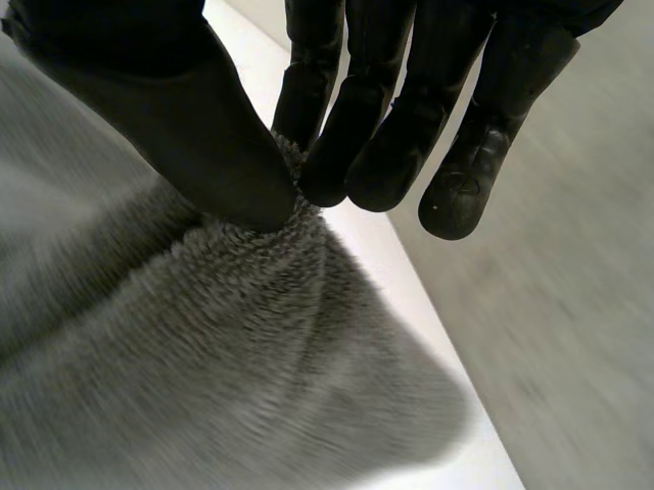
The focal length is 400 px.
- the spot at x=636, y=378 depth (from camera): 49.4 centimetres
- estimated depth of the spot at x=539, y=414: 54.9 centimetres
- the spot at x=584, y=310 depth from viewpoint: 53.9 centimetres
- camera-to-spot at x=627, y=333 distance: 50.7 centimetres
- the spot at x=447, y=352 camera range: 59.6 centimetres
- the spot at x=586, y=362 depth (from camera): 52.8 centimetres
- estimated depth of the spot at x=402, y=233: 72.1 centimetres
